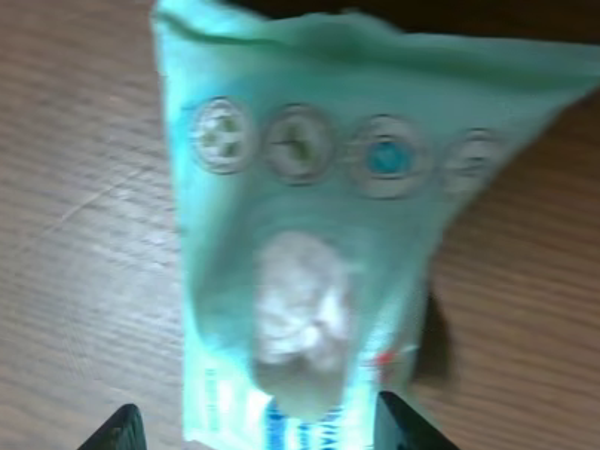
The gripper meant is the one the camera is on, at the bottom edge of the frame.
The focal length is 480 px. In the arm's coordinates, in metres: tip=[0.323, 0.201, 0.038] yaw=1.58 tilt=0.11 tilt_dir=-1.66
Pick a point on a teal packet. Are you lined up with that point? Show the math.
Teal packet: pixel (349, 124)
Going straight down, the gripper lands at: (257, 379)
Gap right in the picture ≈ 0.018 m
Gap up in the picture ≈ 0.058 m
Picture right, in the arm's axes = (cos(yaw), sin(yaw)) = (cos(1.58), sin(1.58)) = (-0.009, 1.000)
Picture up, in the arm's axes = (-sin(yaw), cos(yaw)) = (-1.000, -0.009)
Move = gap right × picture right + gap up × picture up = 0.018 × (-0.009, 1.000) + 0.058 × (-1.000, -0.009) = (-0.058, 0.017) m
New position = tip + move = (0.323, 0.201) + (-0.058, 0.017) = (0.265, 0.218) m
Distance to move = √((-0.058)² + 0.017²) = 0.060 m
Lined up (within 0.02 m)? 0.060 ≥ 0.02, so no
